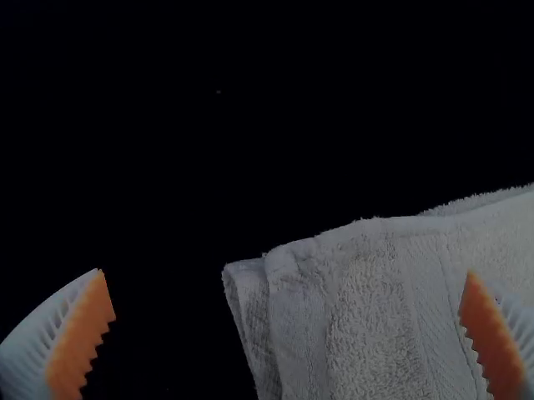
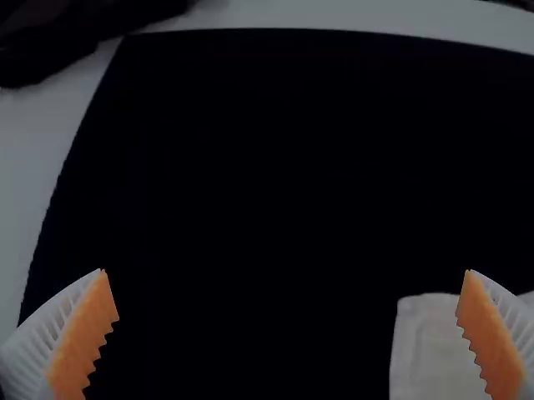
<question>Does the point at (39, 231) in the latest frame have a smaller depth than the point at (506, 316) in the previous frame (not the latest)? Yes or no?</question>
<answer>No</answer>
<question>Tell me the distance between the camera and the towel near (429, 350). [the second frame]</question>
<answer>About 0.335 m</answer>
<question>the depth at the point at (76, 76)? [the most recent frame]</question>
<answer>About 0.573 m</answer>
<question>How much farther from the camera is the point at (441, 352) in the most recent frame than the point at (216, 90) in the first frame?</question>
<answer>0.084 m</answer>
